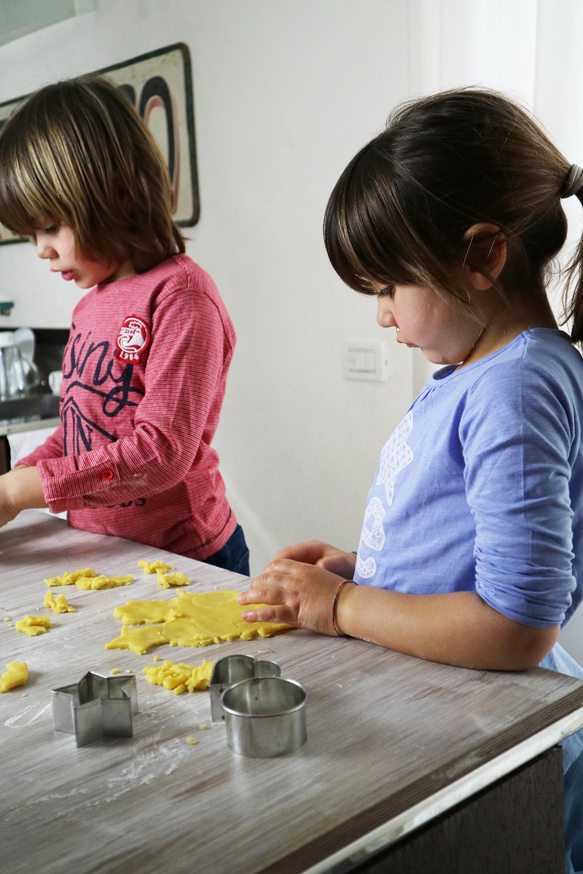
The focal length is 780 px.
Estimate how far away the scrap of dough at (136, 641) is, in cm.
78.1
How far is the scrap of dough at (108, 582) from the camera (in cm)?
95.6
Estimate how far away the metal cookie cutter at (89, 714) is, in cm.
61.4
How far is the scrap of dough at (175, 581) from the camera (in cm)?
94.6
